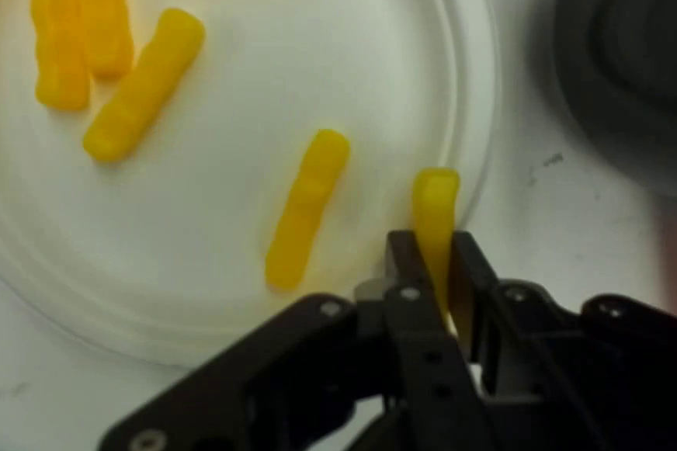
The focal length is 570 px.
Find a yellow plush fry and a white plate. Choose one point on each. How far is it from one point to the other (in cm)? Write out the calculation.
Yellow plush fry: pixel (328, 151), depth ~ 17.8 cm
White plate: pixel (348, 48), depth ~ 17.5 cm
Gap across the image ~ 3.2 cm
Depth gap = 17.8 - 17.5 = 0.3 cm
Total distance = sqrt(gap across the image**2 + depth gap**2) = sqrt(3.2**2 + 0.3**2) = 3.2 cm
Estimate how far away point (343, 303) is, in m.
0.122
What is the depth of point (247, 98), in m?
0.178
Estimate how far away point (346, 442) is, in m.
0.208
